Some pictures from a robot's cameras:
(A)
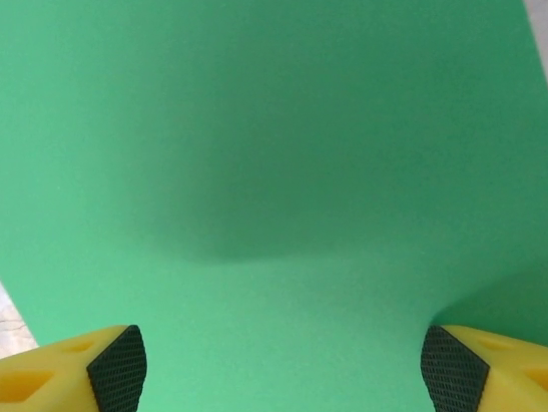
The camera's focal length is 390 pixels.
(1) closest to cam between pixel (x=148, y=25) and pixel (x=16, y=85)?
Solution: The nearer one is pixel (x=148, y=25).
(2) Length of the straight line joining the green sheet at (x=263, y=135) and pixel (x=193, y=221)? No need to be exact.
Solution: 3 cm
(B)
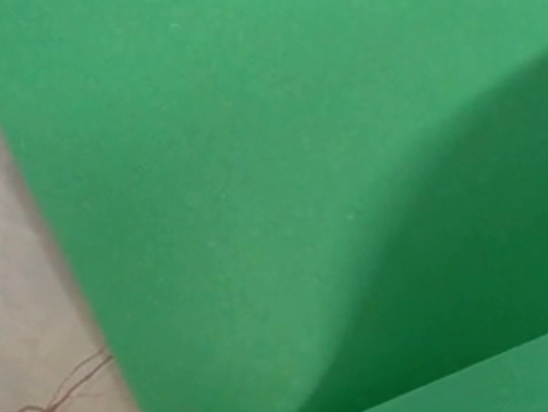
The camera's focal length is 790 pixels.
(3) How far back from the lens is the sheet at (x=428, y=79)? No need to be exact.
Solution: The sheet at (x=428, y=79) sits about 10 cm away.
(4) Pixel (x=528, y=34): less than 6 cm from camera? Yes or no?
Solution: No.
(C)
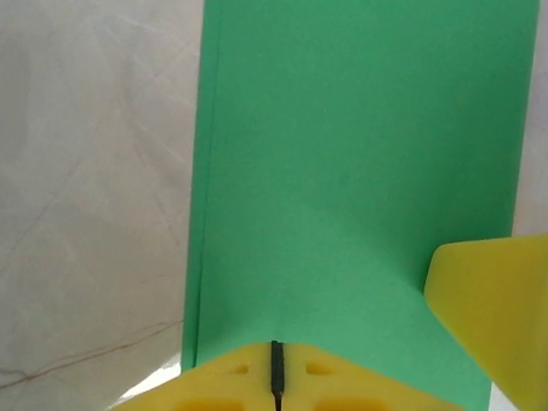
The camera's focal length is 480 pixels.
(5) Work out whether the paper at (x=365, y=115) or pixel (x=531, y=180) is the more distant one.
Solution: That would be pixel (x=531, y=180).
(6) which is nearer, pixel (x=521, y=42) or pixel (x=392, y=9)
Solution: Going with pixel (x=392, y=9).
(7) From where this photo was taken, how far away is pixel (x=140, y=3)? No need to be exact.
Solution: About 8 cm.
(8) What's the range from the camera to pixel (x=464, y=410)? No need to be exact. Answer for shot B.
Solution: Roughly 9 cm.
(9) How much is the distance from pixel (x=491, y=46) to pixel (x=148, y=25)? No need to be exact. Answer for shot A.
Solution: The distance is about 7 cm.
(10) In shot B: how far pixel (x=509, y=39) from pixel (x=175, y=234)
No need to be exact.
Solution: The distance is about 5 cm.
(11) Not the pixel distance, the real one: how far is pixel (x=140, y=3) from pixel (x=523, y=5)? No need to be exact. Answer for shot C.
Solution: They're about 11 cm apart.
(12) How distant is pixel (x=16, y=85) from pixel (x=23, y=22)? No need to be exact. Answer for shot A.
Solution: About 2 cm apart.
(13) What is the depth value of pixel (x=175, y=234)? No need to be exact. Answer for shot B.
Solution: 9 cm from the camera.
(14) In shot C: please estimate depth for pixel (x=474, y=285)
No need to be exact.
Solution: Depth: 10 cm.
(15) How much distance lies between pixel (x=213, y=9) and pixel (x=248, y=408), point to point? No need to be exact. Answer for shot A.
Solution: Roughly 11 cm.
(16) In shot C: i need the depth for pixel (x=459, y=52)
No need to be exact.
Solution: Depth: 12 cm.
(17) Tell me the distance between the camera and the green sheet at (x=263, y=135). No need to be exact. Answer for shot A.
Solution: I'd say 9 cm.
